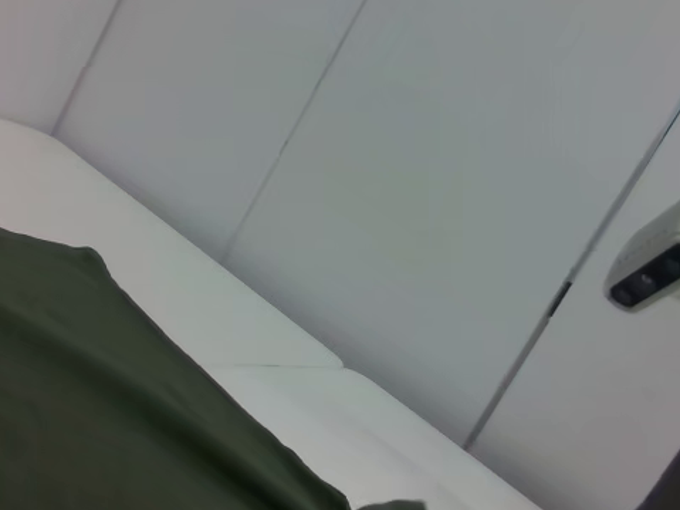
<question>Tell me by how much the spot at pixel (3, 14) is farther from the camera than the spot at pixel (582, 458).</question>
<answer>17.7 cm</answer>
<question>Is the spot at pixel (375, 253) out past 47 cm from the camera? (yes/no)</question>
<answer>yes</answer>
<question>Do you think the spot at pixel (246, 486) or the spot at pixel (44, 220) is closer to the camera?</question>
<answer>the spot at pixel (246, 486)</answer>
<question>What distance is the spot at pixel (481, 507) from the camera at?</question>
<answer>75.4 cm</answer>
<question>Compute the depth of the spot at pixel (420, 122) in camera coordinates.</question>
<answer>97.3 cm</answer>
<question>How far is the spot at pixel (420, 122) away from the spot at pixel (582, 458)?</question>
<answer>39.2 cm</answer>
